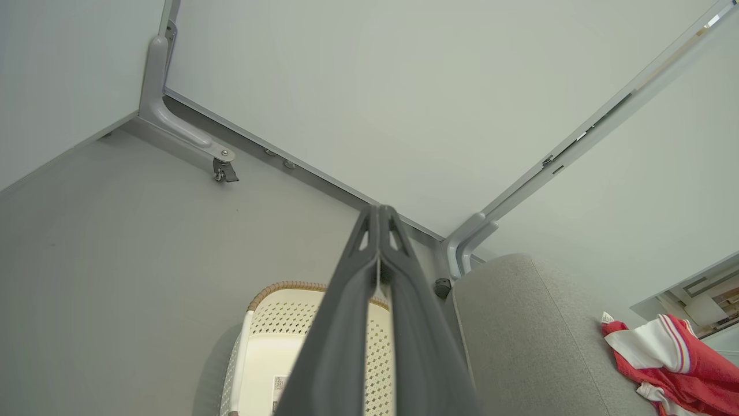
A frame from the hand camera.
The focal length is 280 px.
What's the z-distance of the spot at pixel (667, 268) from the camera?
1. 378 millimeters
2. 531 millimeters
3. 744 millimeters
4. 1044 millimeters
4
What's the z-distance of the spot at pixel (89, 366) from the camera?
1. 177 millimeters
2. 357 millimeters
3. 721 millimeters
2
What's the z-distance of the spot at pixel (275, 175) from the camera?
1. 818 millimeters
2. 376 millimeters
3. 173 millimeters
1
